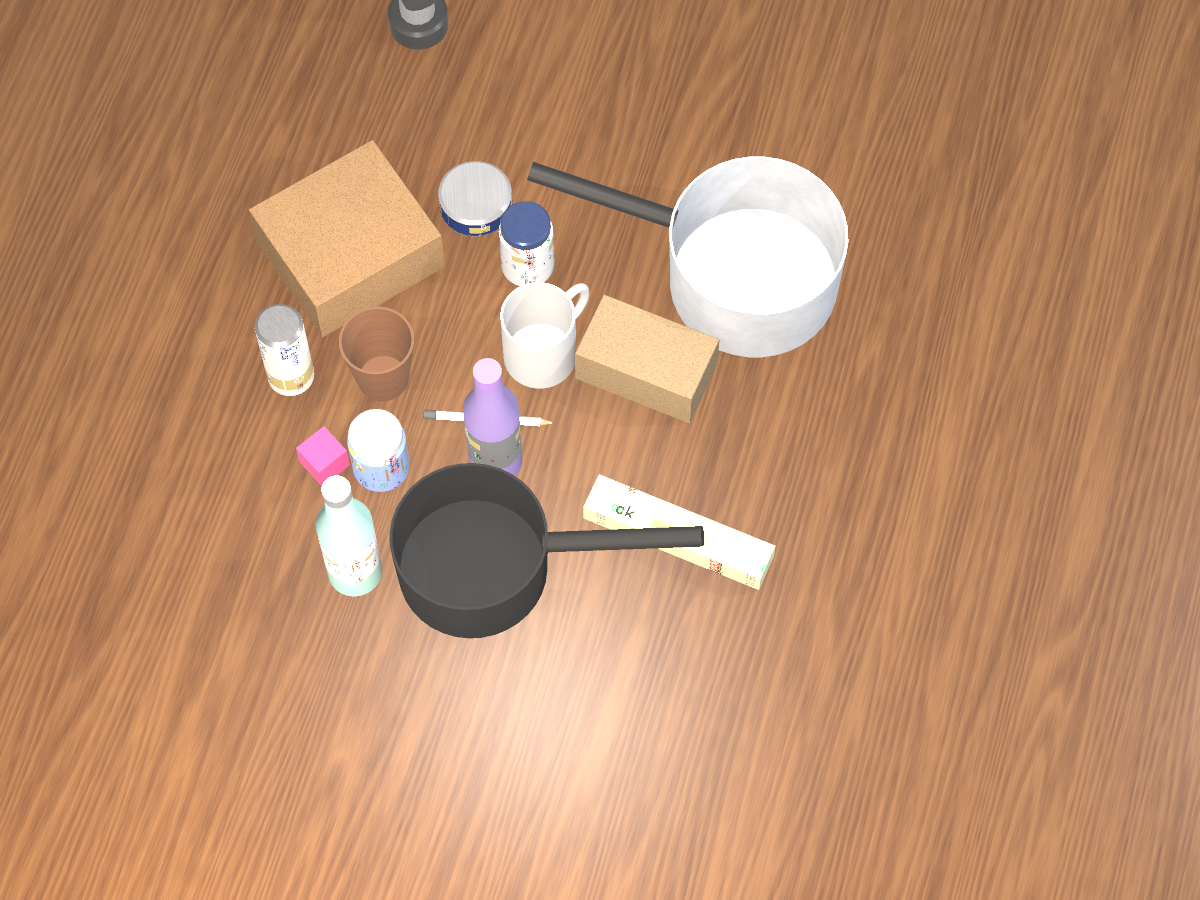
What is the distance between the camera and the cube @ (323, 455)? A rough figure will do.
3.1 m
How far off is the spot at (531, 341) from the can @ (474, 198)? A rough figure will do.
0.2 m
Give me the range from the camera to the spot at (531, 341). A rough figure will do.
3.2 m
How far into the scene is the can @ (474, 198), counting from the camera? A rough figure will do.
3.2 m
What distance is the bottle @ (492, 420) from the camera at? A rough figure will do.
3.0 m
Estimate the camera's range to the spot at (412, 538). A rough figure will do.
3.1 m
